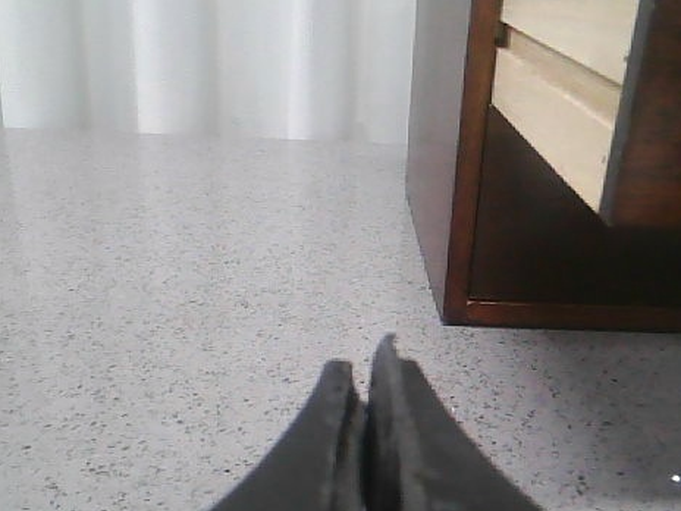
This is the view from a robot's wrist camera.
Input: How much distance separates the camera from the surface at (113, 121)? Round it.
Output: About 0.78 metres.
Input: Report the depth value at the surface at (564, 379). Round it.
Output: About 0.33 metres.
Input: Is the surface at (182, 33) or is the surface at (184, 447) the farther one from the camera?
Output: The surface at (182, 33).
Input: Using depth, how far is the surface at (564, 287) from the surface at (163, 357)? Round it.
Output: About 0.20 metres.
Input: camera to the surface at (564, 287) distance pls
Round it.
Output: About 0.36 metres.
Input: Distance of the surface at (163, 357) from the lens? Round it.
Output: About 0.34 metres.
